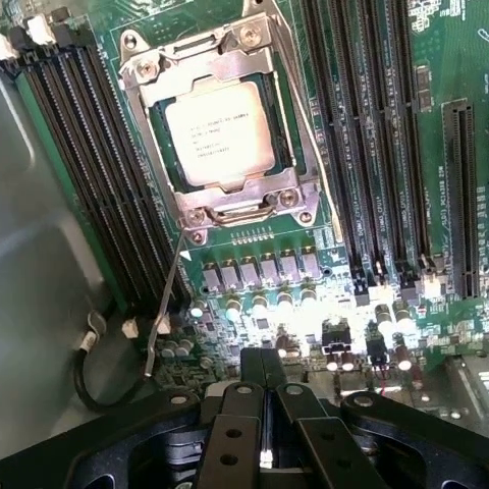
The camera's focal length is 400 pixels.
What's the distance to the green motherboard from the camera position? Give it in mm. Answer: 155 millimetres.
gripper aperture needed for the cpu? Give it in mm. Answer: 44 millimetres.
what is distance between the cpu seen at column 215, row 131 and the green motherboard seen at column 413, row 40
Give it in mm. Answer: 86 millimetres.
